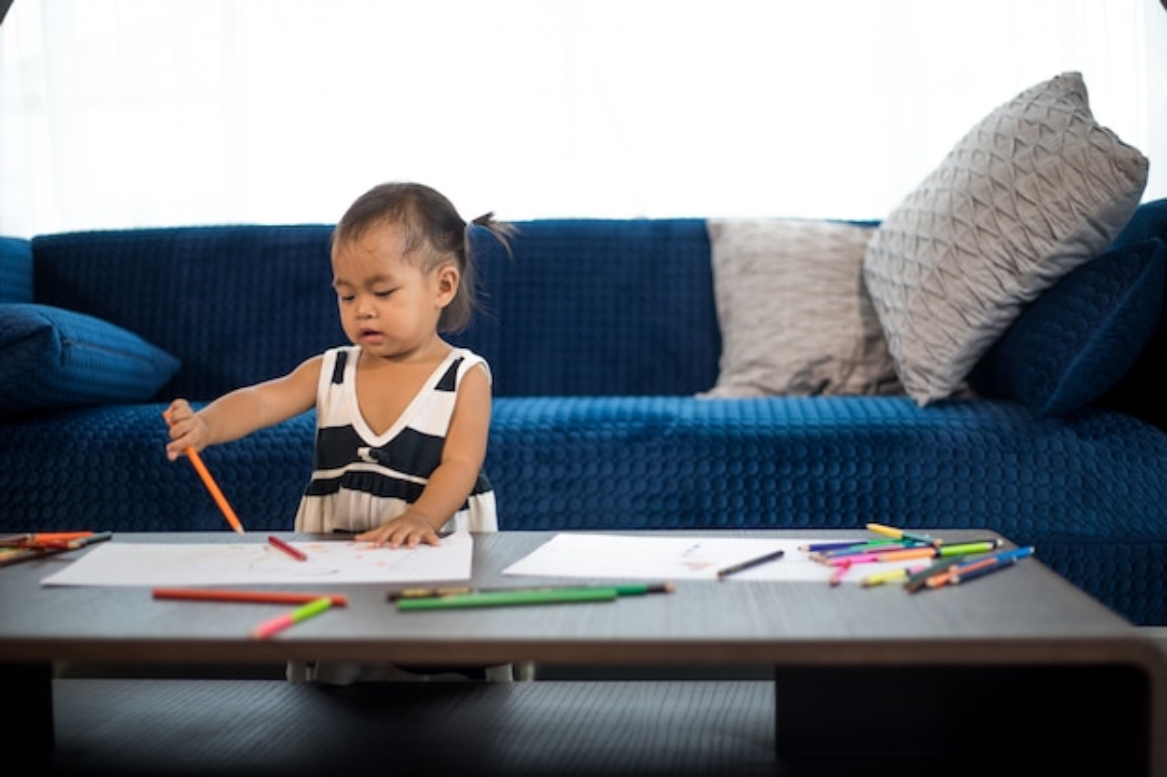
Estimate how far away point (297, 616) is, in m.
0.83
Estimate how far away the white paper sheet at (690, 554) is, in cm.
105.8
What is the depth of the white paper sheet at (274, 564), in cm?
104.2
